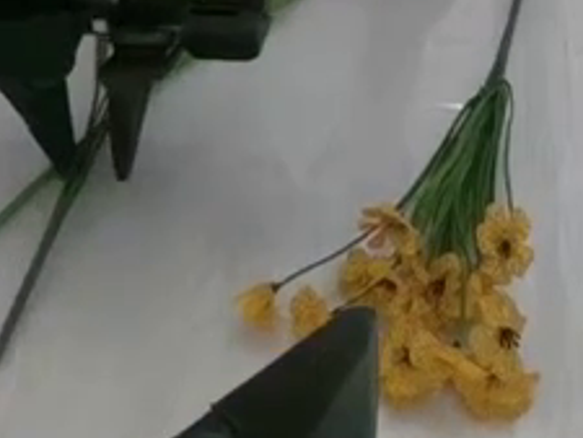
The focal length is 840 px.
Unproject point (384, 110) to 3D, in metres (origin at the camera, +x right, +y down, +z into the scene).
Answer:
(0.054, -0.061, 0.467)

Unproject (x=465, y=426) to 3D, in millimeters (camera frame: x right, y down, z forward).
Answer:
(79, 94, 373)

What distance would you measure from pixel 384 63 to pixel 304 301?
0.168 m

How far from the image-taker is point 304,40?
0.497m

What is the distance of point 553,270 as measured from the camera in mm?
409

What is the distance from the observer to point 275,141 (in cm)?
46.1

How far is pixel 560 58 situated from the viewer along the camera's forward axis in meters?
0.479

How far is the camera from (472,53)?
48.4 centimetres

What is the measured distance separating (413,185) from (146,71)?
146 millimetres

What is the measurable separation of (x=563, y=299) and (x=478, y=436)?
8.3 cm

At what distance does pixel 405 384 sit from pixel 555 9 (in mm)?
269

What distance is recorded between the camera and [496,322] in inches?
13.85

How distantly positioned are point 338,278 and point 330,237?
25 millimetres

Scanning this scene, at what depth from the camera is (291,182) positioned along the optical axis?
44.7 centimetres

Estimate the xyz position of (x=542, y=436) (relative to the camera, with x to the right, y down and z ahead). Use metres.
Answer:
(0.114, 0.099, 0.368)

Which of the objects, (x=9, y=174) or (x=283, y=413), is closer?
(x=283, y=413)

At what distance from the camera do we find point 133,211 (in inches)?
17.48

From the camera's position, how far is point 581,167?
0.439 meters

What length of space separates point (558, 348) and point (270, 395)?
338 mm
